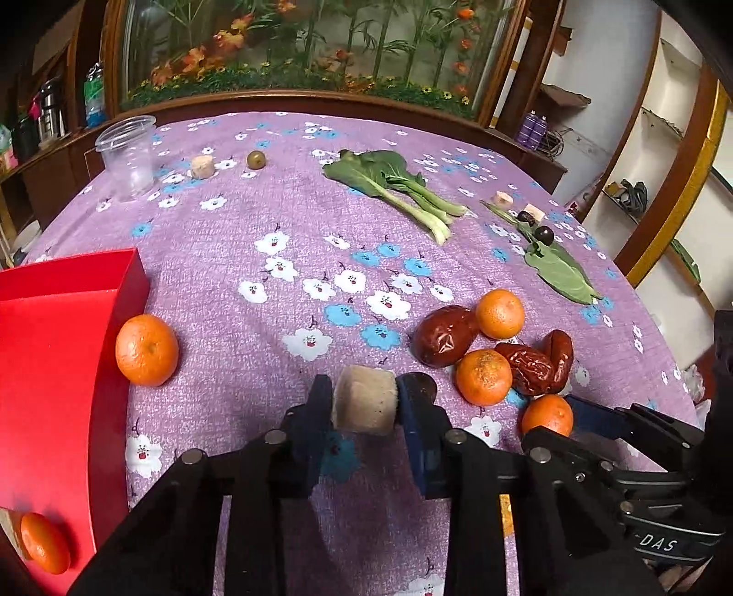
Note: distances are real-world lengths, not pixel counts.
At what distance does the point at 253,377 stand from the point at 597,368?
0.279 m

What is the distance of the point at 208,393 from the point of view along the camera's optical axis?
0.124 metres

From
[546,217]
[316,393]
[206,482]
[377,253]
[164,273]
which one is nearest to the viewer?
[206,482]

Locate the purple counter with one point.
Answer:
(284,220)

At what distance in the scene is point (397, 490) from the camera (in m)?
0.112

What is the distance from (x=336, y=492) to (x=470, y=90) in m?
1.602

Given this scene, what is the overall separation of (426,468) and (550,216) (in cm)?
50.5

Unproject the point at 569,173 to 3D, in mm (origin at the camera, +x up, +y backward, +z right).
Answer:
(812, -1214, 1224)

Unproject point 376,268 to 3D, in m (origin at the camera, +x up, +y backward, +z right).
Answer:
(0.030, -0.206, 0.008)

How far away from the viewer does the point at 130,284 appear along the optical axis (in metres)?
0.127

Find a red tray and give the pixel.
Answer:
[51, 367]

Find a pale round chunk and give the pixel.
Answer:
[364, 401]

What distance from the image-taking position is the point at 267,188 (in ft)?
0.850

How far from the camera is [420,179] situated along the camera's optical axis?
31.3 centimetres

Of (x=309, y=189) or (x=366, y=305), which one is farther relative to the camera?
(x=309, y=189)

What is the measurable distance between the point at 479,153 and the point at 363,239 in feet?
1.659

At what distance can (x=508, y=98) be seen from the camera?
1105 mm

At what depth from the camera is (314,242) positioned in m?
0.214

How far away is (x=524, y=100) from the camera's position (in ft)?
3.376

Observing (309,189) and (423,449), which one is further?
(309,189)
